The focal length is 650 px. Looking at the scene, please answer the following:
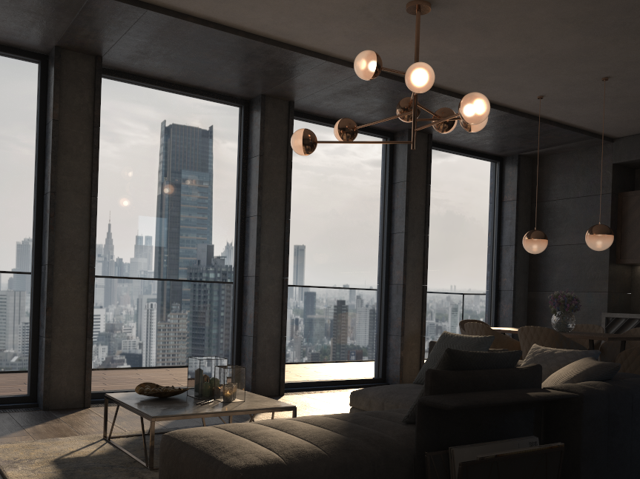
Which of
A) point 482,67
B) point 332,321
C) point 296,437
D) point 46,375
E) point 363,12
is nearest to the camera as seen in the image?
point 296,437

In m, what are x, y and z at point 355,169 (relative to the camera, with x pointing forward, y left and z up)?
(7.62, -0.41, 0.80)

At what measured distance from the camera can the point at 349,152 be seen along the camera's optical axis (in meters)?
7.58

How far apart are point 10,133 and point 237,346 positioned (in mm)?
2804

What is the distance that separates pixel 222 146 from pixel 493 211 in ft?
13.1

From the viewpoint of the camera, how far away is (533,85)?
620 centimetres

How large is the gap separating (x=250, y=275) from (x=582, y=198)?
440cm

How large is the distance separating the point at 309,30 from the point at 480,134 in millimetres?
3289

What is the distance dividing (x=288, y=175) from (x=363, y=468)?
4409 mm

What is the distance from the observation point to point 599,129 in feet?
24.8

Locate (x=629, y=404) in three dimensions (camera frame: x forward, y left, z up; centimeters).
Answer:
(333, -163, -87)

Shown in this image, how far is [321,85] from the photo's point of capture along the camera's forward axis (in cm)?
632

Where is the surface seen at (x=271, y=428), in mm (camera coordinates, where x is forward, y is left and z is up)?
(3043, 229, -895)

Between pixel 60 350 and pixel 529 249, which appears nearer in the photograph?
pixel 60 350

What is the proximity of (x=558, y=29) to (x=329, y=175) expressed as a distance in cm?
306

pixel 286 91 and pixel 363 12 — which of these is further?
pixel 286 91

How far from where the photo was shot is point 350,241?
7.52 m

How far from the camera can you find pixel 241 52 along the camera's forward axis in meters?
5.57

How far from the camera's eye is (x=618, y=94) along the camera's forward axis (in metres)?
6.34

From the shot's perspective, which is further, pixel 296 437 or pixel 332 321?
pixel 332 321

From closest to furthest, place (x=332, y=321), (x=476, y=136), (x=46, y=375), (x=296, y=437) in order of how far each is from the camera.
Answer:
(x=296, y=437)
(x=46, y=375)
(x=332, y=321)
(x=476, y=136)

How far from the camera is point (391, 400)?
4.35 metres

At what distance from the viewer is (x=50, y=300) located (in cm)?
544
